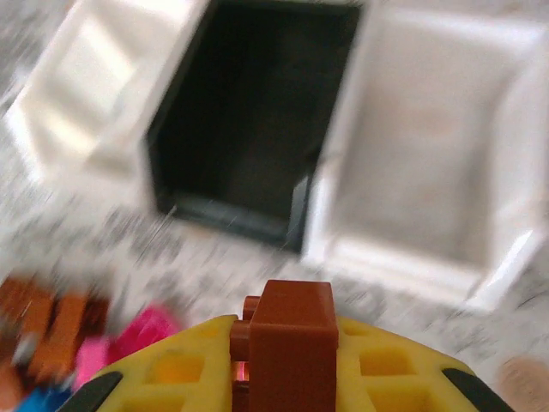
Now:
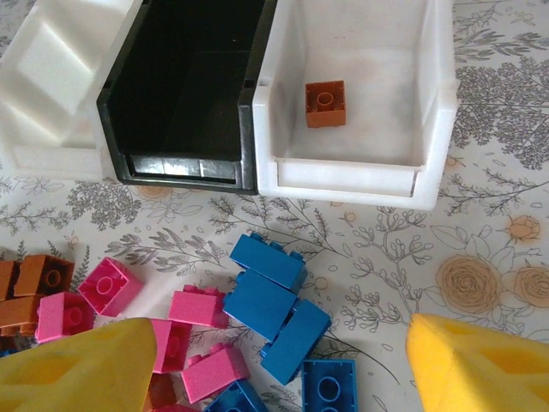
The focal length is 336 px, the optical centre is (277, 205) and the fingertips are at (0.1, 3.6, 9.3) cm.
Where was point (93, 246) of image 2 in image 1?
[130, 282]
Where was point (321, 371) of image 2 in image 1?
out of view
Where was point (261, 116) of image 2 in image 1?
[318, 199]
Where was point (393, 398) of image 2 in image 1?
out of view
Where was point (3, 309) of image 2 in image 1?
[43, 346]
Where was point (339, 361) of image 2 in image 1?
out of view
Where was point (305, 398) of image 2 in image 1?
out of view
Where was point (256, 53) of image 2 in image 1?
[321, 115]
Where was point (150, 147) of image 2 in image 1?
[195, 183]
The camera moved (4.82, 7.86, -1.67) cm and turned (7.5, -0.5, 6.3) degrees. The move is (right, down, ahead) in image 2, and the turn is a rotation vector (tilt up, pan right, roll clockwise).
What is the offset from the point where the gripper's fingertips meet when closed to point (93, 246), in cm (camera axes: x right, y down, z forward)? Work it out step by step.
Same point in image 1: (130, 282)
Lens distortion: small
Corrected for the turn = (130, 282) rotated by (-7.5, 0.5, -6.3) degrees = (139, 346)
Disparity in y = 346 - 246 = 100 px
Pixels from centre = 346 - 205 = 141 px
Depth = (focal length * move down - pixels from centre * move ahead) / disparity = (336 * 7.86 - 141 * (-1.67)) / 100 = (2640.96 - (-235.47)) / 100 = 2876.43 / 100 = 28.8 cm
Right of the camera = (x - centre x) * depth / focal length = (93 - 277) * 28.8 / 336 = -15.8 cm
Down from the camera = (y - centre y) * depth / focal length = (246 - 205) * 28.8 / 336 = 3.5 cm
Offset = (right, down, depth) - fingertips = (-15.8, 3.5, 28.8) - (0.1, 3.6, 9.3) = (-15.9, -0.1, 19.5) cm
Between the fingers? no
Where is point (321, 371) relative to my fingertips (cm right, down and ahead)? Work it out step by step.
Same point in image 1: out of view, so can't triangulate
Depth ~ 20.2 cm
Right of the camera = (x - centre x) * depth / focal length = (321 - 277) * 20.2 / 336 = 2.6 cm
Down from the camera = (y - centre y) * depth / focal length = (371 - 205) * 20.2 / 336 = 10.0 cm
Offset = (right, down, depth) - fingertips = (2.6, 10.0, 20.2) - (0.1, 3.6, 9.3) = (2.5, 6.4, 10.9) cm
Between the fingers? no
